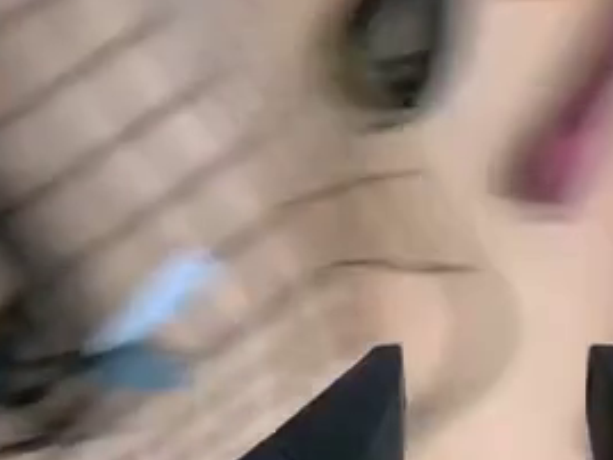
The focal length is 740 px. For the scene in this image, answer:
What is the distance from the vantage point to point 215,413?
0.303m

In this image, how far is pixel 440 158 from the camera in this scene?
0.973 ft

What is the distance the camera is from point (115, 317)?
0.982 feet

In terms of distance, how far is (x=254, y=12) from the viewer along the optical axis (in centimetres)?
29.1

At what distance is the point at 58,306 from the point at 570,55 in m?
0.224

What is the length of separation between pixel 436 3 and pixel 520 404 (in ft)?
0.552

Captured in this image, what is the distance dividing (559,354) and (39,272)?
20.9 centimetres

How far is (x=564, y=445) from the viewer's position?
1.009 feet

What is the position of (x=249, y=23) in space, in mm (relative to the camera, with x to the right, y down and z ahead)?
(-20, -78, 291)

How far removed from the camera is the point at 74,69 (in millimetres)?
292

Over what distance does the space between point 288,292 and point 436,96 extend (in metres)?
0.098

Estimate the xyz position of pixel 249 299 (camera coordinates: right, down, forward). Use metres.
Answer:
(-0.021, 0.027, 0.300)

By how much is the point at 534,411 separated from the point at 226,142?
6.63 inches

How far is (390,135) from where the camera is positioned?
0.295 meters

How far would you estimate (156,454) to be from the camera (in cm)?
30.4

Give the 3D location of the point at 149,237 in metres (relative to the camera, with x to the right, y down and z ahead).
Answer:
(-0.058, 0.003, 0.297)

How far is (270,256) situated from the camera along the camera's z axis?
29.8cm

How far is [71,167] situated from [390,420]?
236 millimetres
